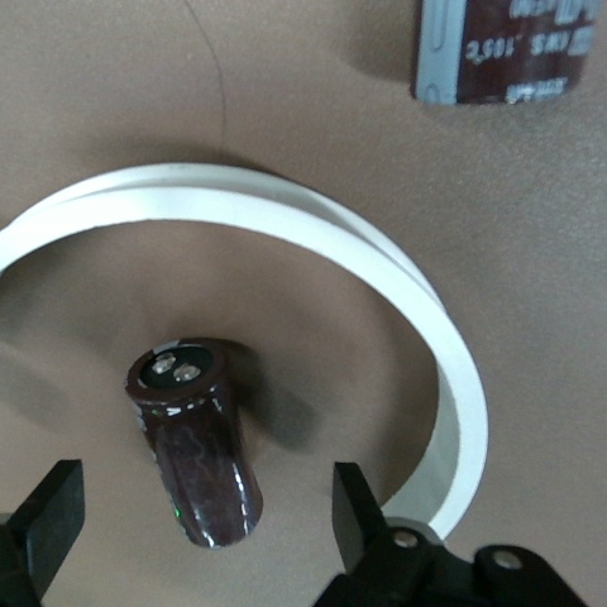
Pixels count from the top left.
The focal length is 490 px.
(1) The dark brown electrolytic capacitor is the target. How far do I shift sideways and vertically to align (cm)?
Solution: Left by 0.1 cm, then up by 2.3 cm.
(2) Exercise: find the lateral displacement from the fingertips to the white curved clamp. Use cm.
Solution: Right by 0.5 cm.
